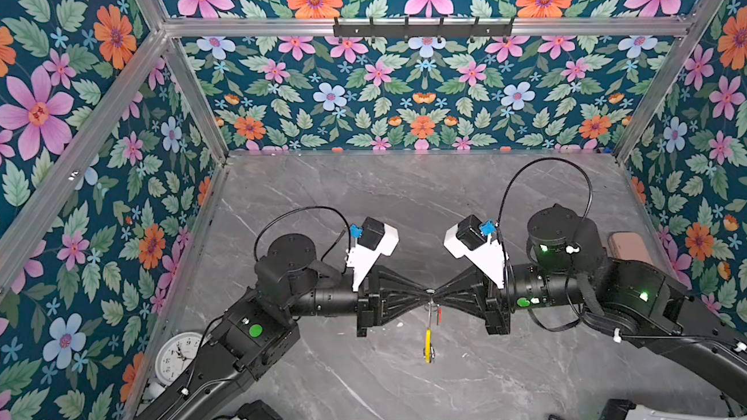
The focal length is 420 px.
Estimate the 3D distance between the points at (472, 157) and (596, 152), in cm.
37.7
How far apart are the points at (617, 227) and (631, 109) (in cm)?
33.9
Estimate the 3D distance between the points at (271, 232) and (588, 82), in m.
0.907
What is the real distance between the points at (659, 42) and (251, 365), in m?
1.093
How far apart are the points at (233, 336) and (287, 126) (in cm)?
78.5
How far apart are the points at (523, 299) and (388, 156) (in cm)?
77.2
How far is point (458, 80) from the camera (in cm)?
109.0
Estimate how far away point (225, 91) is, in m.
1.101
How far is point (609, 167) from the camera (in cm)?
120.7
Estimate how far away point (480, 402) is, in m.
0.813
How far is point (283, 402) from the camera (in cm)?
81.8
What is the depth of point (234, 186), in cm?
117.0
